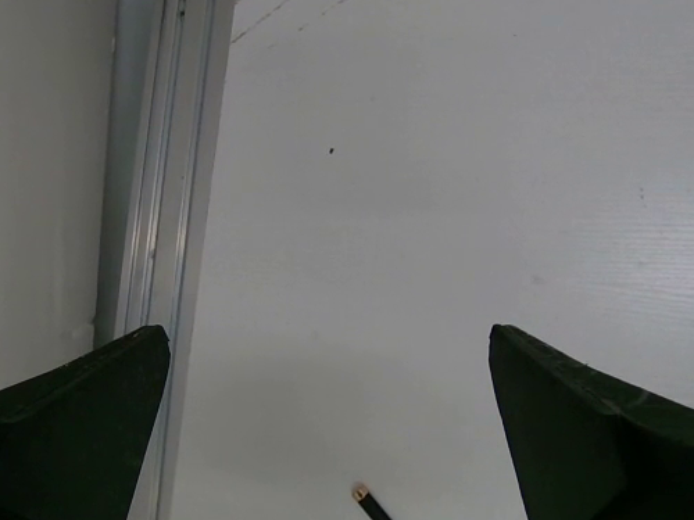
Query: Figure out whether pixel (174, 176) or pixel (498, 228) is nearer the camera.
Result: pixel (498, 228)
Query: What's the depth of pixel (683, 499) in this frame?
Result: 6.2 centimeters
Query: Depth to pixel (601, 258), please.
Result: 33.8 centimeters
